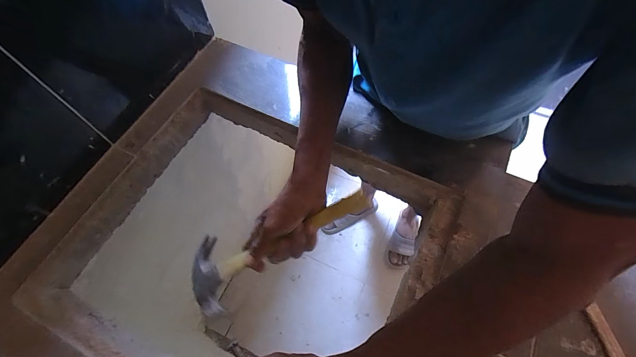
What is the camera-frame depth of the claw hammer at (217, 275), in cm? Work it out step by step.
Edge pixels: (199, 306), (361, 189)
True size across the line of sight ≈ 27.7 cm
Size in pixels = sqrt((361 - 199)^2 + (306 - 189)^2) = 200 px
Focal length ≈ 300 px
Distance = focal length * true size / size in pixels = 300 * 27.7 / 200 = 41.5 cm
